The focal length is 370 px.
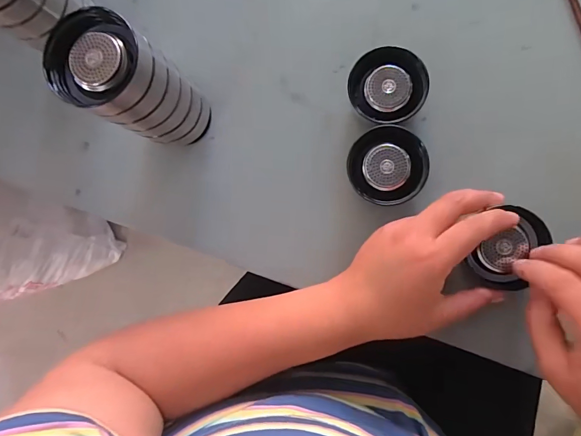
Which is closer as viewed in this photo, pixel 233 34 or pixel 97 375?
pixel 97 375

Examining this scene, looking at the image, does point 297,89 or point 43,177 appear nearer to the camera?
point 297,89

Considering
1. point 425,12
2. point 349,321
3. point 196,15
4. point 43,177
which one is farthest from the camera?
point 43,177

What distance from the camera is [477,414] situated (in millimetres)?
422

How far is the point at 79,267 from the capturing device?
1106 mm

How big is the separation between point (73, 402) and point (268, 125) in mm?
278

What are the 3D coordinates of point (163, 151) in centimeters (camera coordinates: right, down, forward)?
(-12.4, -6.6, 36.9)

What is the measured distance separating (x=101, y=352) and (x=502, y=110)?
40.2 cm

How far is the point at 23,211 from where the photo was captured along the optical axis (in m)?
0.843

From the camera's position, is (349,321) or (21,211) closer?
(349,321)

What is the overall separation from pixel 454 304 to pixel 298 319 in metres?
0.122

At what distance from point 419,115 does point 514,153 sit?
0.093m

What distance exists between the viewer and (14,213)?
2.706ft

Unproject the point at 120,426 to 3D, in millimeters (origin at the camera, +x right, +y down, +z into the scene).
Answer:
(-130, 160, 298)

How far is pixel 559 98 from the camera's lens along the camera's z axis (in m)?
0.312

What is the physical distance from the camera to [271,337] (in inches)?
12.03

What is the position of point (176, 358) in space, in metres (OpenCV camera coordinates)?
(-0.093, 0.116, 0.314)

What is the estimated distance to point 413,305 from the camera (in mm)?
272

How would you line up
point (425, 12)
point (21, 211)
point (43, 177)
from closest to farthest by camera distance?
point (425, 12) < point (43, 177) < point (21, 211)

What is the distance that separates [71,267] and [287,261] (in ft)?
3.124

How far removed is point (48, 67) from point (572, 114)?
0.416 m

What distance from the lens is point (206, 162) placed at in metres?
0.372

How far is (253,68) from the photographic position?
0.362 metres
